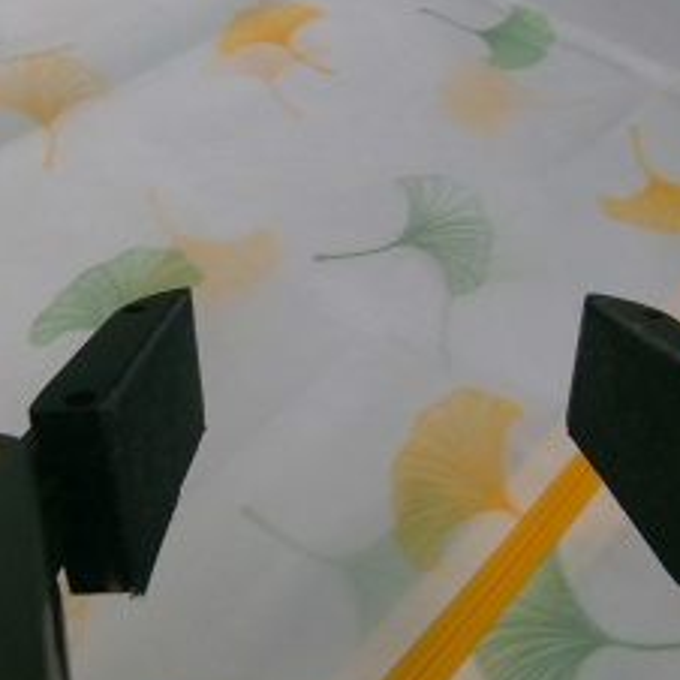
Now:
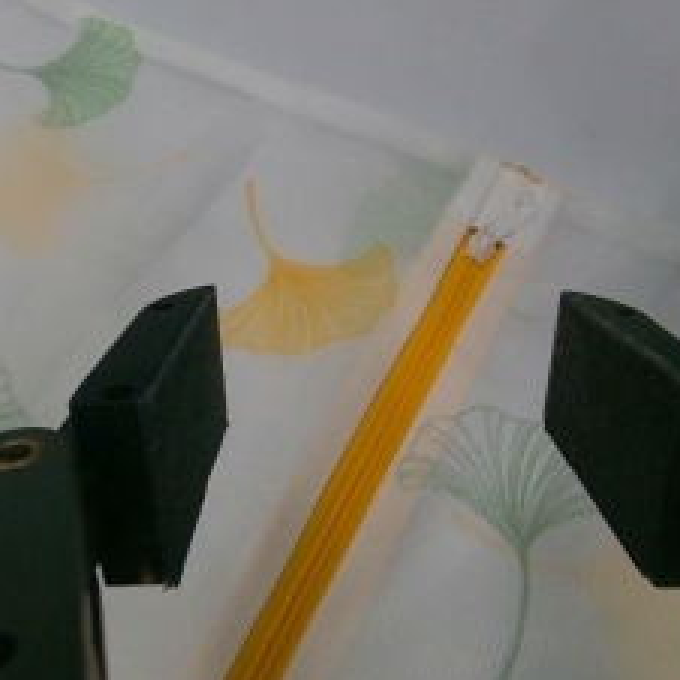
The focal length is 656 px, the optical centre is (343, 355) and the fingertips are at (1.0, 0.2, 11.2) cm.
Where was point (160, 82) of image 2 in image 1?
[567, 54]
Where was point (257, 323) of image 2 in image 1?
[641, 211]
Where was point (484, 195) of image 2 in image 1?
out of view
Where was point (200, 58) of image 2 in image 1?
[596, 43]
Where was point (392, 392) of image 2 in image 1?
out of view
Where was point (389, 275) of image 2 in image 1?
out of view
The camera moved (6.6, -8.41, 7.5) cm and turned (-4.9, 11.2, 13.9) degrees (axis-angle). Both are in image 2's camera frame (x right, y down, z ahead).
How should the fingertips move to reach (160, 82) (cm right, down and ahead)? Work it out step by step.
Same point in image 1: (567, 54)
Lens distortion: small
With the camera's turn undone = (567, 54) rotated by (4.9, -11.2, -13.9) degrees = (354, -35)
Shift in x = 354 - 160 = 194 px
Pixels from centre = 354 - 343 = 11 px
Depth = (focal length * move right - pixels from centre * move ahead) / shift = (656 * 6.6 - 11 * 7.5) / 194 = (4329.6 - 82.5) / 194 = 4247.1 / 194 = 21.9 cm
Right of the camera = (x - centre x) * depth / focal length = (160 - 343) * 21.9 / 656 = -6.1 cm
Down from the camera = (y - centre y) * depth / focal length = (82 - 355) * 21.9 / 656 = -9.1 cm
Offset = (right, down, depth) - fingertips = (-6.1, -9.1, 21.9) - (1.0, 0.2, 11.2) = (-7.1, -9.3, 10.7) cm
If I closed now, would that point be between the fingertips? no
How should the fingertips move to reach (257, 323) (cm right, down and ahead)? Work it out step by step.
Same point in image 1: (641, 211)
Lens distortion: small
With the camera's turn undone = (641, 211) rotated by (4.9, -11.2, -13.9) degrees = (457, 111)
Shift in y = 111 - 323 = -212 px
Pixels from centre = 111 - 355 = -244 px
Depth = (focal length * move down - pixels from centre * move ahead) / shift = (656 * (-8.41) - (-244) * 7.5) / (-212) = (-5516.96 - (-1830)) / (-212) = -3686.96 / (-212) = 17.4 cm
Right of the camera = (x - centre x) * depth / focal length = (257 - 343) * 17.4 / 656 = -2.3 cm
Down from the camera = (y - centre y) * depth / focal length = (323 - 355) * 17.4 / 656 = -0.8 cm
Offset = (right, down, depth) - fingertips = (-2.3, -0.8, 17.4) - (1.0, 0.2, 11.2) = (-3.3, -1.0, 6.2) cm
If I closed now, would that point be between the fingertips? no
